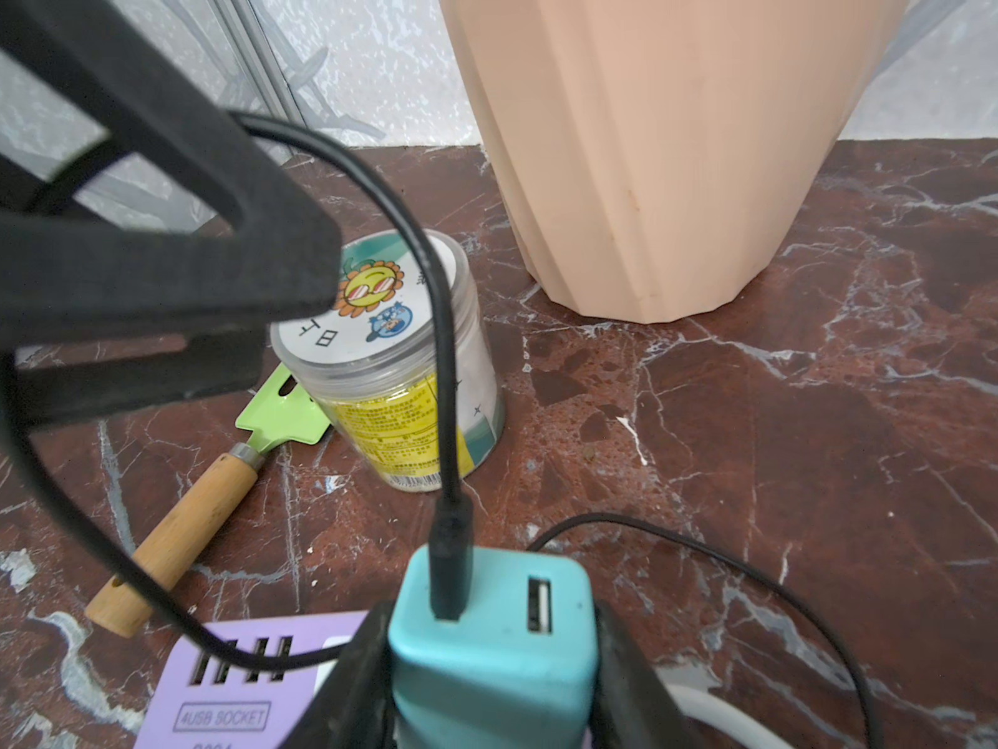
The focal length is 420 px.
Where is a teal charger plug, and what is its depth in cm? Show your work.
Location: (494, 677)
Edges: (390, 647), (597, 647)
Span in pixels = 597 − 390 = 207 px
Real span ≈ 3.8 cm
Depth = focal length × real span ÷ span in pixels = 420 × 3.8 ÷ 207 = 7.7 cm
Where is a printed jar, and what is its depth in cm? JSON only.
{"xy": [357, 354], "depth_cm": 14.7}
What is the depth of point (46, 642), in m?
0.20
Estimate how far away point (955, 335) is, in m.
0.20
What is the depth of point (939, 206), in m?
0.25
